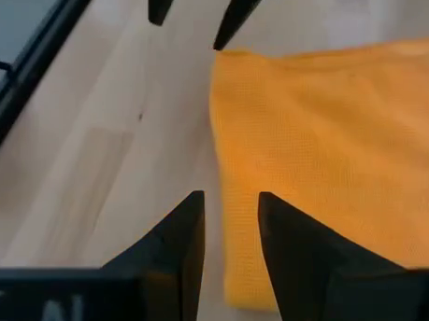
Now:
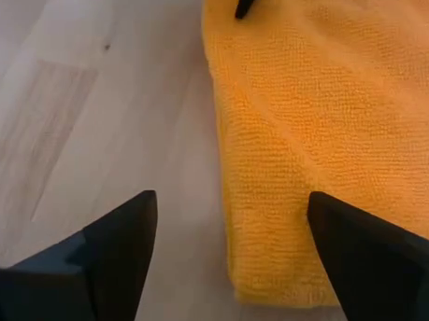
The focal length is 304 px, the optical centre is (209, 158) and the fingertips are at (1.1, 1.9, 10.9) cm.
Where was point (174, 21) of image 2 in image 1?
[190, 97]
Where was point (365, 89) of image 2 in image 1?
[329, 150]
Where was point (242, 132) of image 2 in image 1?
[236, 181]
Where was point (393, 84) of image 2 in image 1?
[351, 146]
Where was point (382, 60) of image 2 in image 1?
[344, 126]
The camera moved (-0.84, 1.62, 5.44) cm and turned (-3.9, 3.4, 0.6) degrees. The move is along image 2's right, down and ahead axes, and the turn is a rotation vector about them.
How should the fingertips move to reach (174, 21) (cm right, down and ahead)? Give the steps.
In image 1: (190, 97)
Lens distortion: small
Without the rotation = (190, 97) rotated by (3.9, -3.4, -0.6) degrees = (171, 75)
Parallax in y = 75 − 21 = 54 px
Pixels from centre = 75 − 158 = -83 px
Depth = (focal length × move down − pixels from centre × move ahead) ÷ parallax = (304 × 1.62 − (-83) × 5.44) ÷ 54 = (492.48 − (-451.52)) ÷ 54 = 944 ÷ 54 = 17.5 cm
Right of the camera = (x − centre x) × depth ÷ focal length = (174 − 209) × 17.5 ÷ 304 = -2.0 cm
Down from the camera = (y − centre y) × depth ÷ focal length = (21 − 158) × 17.5 ÷ 304 = -7.9 cm
Offset = (right, down, depth) − fingertips = (-2.0, -7.9, 17.5) − (1.1, 1.9, 10.9) = (-3.1, -9.8, 6.6) cm
Between the fingers? no
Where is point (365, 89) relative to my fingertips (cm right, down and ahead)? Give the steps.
In image 1: (329, 150)
Lens distortion: small
Without the rotation = (329, 150) rotated by (3.9, -3.4, -0.6) degrees = (309, 128)
Parallax in x = 309 − 365 = -56 px
Pixels from centre = 309 − 209 = 100 px
Depth = (focal length × move right − pixels from centre × move ahead) ÷ parallax = (304 × (-0.84) − 100 × 5.44) ÷ (-56) = (-255.36 − 544) ÷ (-56) = -799.36 ÷ (-56) = 14.3 cm
Right of the camera = (x − centre x) × depth ÷ focal length = (365 − 209) × 14.3 ÷ 304 = 7.3 cm
Down from the camera = (y − centre y) × depth ÷ focal length = (89 − 158) × 14.3 ÷ 304 = -3.2 cm
Offset = (right, down, depth) − fingertips = (7.3, -3.2, 14.3) − (1.1, 1.9, 10.9) = (6.2, -5.1, 3.4) cm
Between the fingers? no
